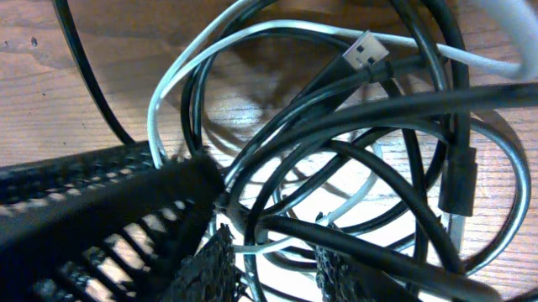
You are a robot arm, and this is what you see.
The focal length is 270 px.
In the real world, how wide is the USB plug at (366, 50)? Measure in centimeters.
1.2 cm

